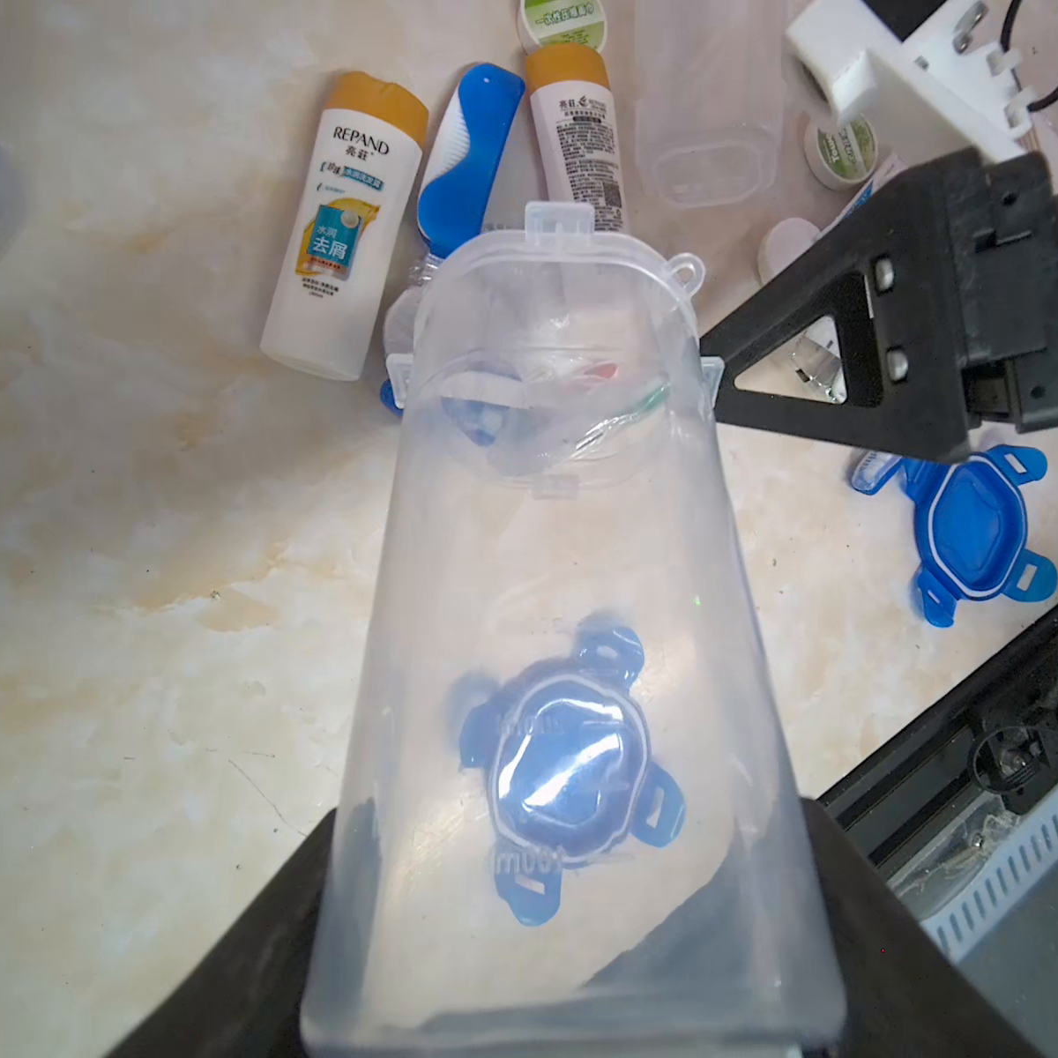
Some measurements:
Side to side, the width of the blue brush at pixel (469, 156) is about 3 cm.
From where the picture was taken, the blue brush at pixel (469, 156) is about 27 cm away.
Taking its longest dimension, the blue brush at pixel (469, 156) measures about 9 cm.
